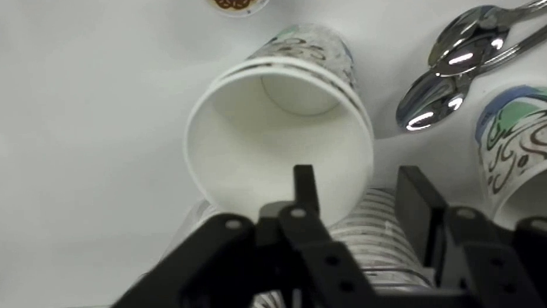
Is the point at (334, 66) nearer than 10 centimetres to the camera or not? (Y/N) N
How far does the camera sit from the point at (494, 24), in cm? 25.6 centimetres
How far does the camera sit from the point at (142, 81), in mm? 337 millimetres
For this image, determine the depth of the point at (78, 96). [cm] 35.6 centimetres
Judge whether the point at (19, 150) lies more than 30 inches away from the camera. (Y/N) N
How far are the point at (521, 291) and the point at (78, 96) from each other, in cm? 35.0 centimetres
